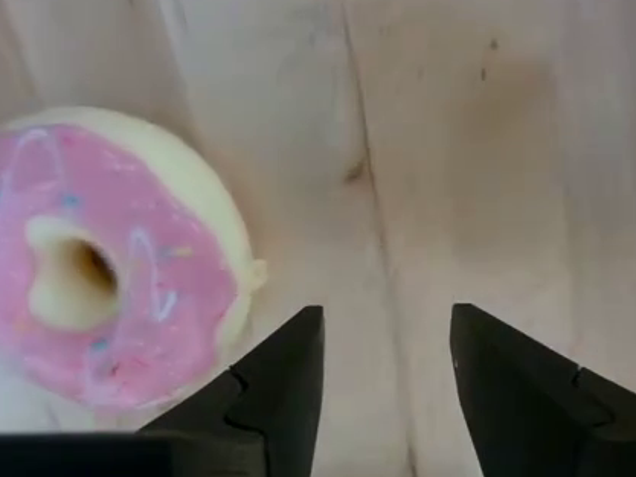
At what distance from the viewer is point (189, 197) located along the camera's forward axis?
12.7 cm

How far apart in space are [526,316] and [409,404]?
0.048m

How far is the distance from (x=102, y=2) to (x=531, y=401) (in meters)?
0.145

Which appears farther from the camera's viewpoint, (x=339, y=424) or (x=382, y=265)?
(x=339, y=424)

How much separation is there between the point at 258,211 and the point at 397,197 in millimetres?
42

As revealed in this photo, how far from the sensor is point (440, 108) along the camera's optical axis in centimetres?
12.7

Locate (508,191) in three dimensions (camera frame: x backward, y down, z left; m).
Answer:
(-0.129, -0.013, -0.051)

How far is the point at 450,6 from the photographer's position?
119mm

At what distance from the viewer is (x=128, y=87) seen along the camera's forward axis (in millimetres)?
147

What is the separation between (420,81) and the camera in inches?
4.98

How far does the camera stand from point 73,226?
13.5 centimetres

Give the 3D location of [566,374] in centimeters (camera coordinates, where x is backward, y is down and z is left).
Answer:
(-7.0, 2.0, -3.7)

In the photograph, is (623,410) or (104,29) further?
(104,29)

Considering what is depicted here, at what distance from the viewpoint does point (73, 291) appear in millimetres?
141

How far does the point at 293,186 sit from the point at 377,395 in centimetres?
7.3

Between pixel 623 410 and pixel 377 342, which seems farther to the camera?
pixel 377 342

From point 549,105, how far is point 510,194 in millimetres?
24

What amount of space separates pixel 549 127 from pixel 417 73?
0.118 feet

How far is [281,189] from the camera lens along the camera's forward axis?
146 mm

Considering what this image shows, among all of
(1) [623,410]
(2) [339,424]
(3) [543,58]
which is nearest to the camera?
(1) [623,410]

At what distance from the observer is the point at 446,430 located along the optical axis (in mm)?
159

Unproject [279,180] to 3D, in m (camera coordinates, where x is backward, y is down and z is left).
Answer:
(-0.145, -0.017, 0.011)

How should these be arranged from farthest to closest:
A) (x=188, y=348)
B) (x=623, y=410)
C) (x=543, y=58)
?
(x=188, y=348), (x=543, y=58), (x=623, y=410)
